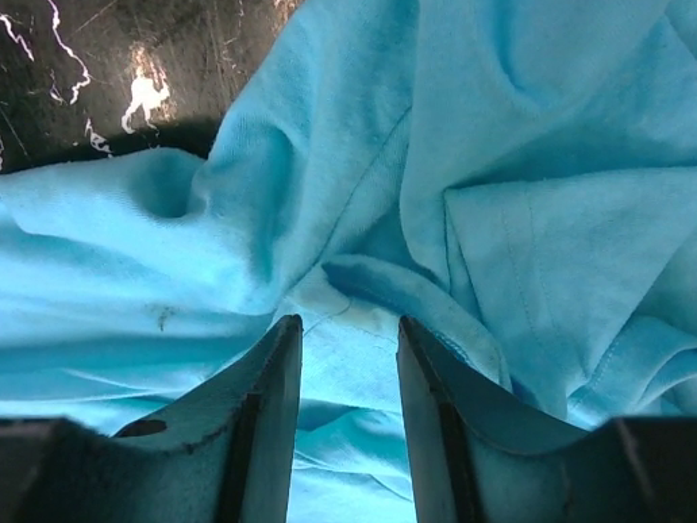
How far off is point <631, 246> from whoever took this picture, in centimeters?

13.1 cm.

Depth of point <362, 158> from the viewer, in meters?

Somewhere near 0.134 m.

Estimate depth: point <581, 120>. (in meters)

I'd say 0.119 m.

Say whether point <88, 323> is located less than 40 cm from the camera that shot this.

yes

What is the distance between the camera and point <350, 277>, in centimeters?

Estimated at 15.0 cm.

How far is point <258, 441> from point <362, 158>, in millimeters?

It's about 76 mm.

